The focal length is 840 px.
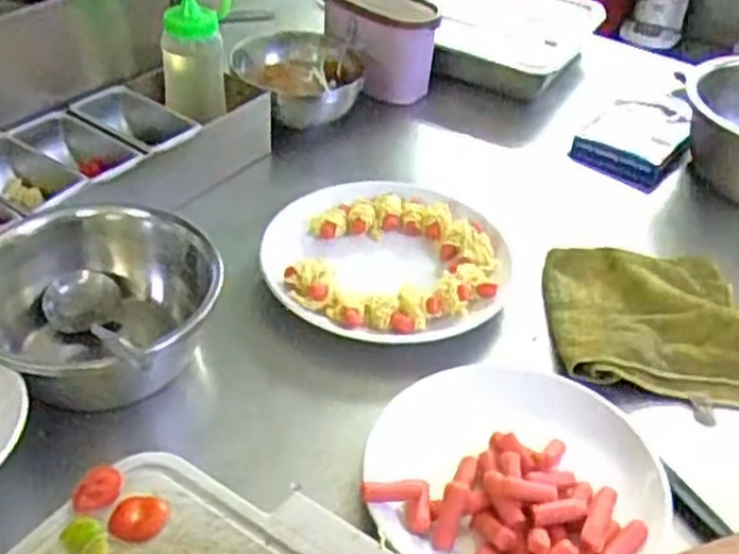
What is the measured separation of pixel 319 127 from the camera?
3.539 feet

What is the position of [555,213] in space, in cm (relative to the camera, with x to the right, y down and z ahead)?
(26.4, -9.1, 119.2)

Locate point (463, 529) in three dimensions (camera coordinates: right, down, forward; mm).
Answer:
(72, 194, 652)

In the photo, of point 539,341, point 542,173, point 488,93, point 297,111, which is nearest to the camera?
point 539,341

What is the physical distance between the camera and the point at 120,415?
2.398 ft

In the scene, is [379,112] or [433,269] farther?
[379,112]

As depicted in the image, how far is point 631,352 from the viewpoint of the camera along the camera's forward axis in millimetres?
777

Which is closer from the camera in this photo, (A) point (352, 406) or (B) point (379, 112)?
(A) point (352, 406)

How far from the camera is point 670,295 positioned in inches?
33.06

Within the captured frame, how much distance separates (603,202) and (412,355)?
48.3 cm

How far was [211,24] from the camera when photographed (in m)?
0.995

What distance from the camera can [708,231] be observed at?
102.4cm

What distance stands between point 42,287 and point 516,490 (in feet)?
1.554

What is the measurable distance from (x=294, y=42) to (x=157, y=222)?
0.465m

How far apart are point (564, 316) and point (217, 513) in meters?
0.389

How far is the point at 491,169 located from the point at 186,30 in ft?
1.532

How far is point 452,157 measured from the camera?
1.194 m

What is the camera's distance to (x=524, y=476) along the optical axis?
65.7 centimetres

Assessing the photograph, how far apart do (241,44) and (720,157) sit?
0.667 metres

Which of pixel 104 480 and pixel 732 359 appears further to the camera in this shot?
pixel 732 359

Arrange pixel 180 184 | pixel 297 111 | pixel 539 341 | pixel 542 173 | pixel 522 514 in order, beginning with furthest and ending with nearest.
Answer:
pixel 542 173 > pixel 297 111 > pixel 180 184 > pixel 539 341 > pixel 522 514

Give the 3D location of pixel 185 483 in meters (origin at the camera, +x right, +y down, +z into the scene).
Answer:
(-0.138, 0.155, 0.641)

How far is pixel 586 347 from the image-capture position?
77.4 cm
